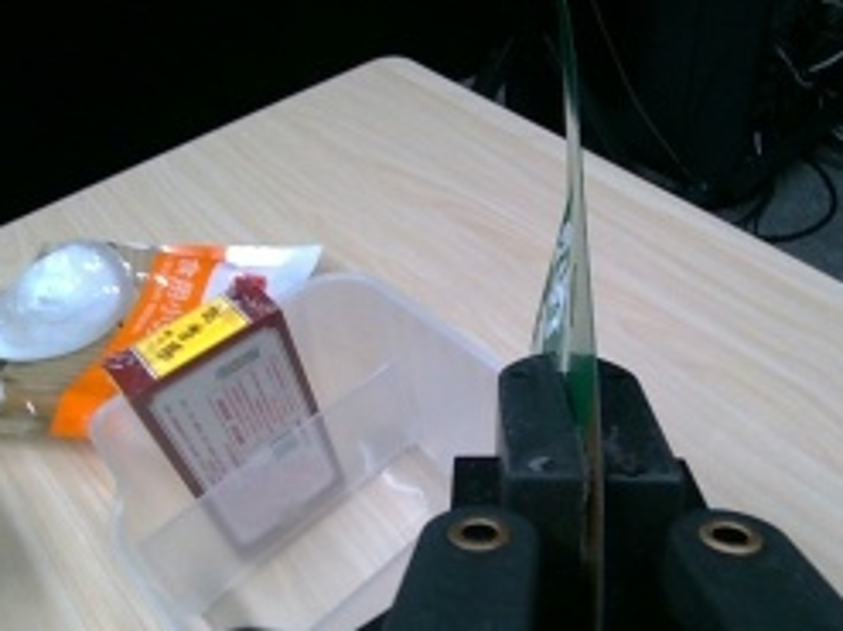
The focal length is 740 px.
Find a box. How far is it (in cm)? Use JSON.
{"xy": [274, 554], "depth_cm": 33.7}
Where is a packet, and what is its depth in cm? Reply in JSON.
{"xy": [8, 380], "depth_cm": 38.6}
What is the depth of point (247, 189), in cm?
53.6
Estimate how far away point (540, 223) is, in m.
0.486
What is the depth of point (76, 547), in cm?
34.6
